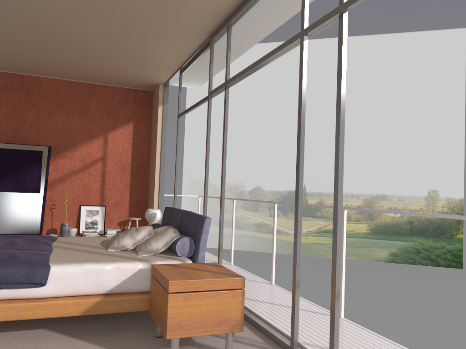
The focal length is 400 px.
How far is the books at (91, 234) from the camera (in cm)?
726.4
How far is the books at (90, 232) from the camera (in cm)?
726.9
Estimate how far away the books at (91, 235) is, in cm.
727.6
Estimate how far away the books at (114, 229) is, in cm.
740.2
